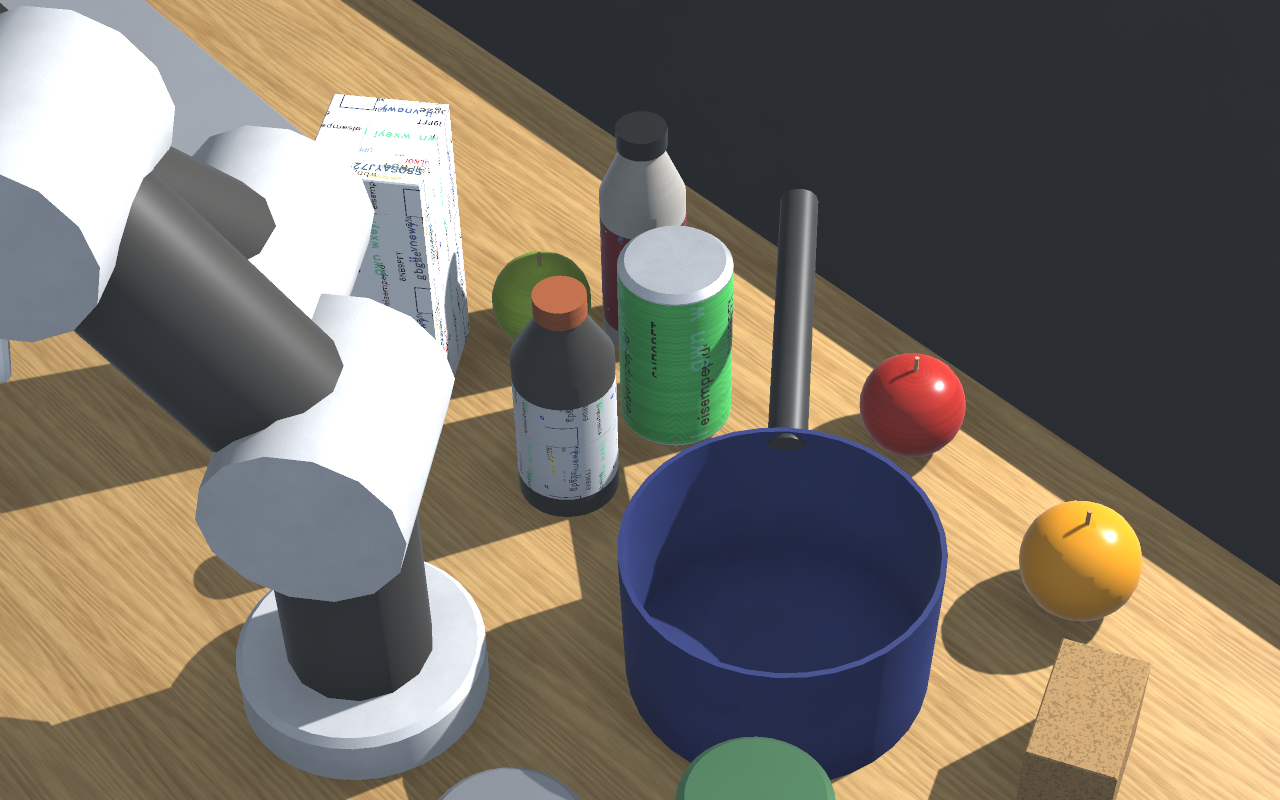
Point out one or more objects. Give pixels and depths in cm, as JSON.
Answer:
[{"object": "box", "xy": [1084, 725], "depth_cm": 114.1}, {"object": "pot", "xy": [782, 570], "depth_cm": 129.1}]

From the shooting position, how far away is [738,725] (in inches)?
45.67

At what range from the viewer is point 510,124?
5.186ft

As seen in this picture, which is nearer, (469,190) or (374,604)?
(374,604)

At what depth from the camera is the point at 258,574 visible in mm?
1103

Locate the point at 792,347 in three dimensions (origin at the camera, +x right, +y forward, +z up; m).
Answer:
(0.084, 1.273, 0.029)

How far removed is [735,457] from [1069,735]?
0.239 metres

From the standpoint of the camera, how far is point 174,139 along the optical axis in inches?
61.24

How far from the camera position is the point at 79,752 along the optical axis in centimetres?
121.6

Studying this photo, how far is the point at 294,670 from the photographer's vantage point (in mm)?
1206

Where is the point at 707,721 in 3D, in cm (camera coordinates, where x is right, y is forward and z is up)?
(3.4, 116.9, -16.3)

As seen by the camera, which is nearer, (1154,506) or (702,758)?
(702,758)

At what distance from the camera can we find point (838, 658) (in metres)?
1.247

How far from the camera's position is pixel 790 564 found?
1294mm

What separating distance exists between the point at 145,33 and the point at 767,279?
50.2 cm

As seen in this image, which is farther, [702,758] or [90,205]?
[702,758]

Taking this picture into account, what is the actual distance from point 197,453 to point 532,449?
21.5 cm

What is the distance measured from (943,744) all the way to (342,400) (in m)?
0.377
